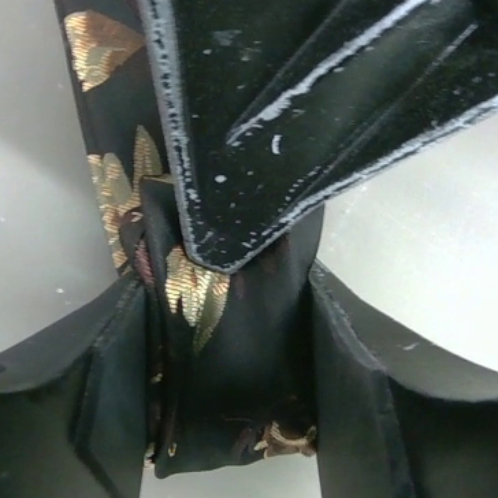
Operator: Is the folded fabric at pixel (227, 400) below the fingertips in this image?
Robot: Yes.
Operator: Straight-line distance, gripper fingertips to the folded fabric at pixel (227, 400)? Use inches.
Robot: 1.4 in.
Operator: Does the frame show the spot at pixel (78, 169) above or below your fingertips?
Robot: Above.
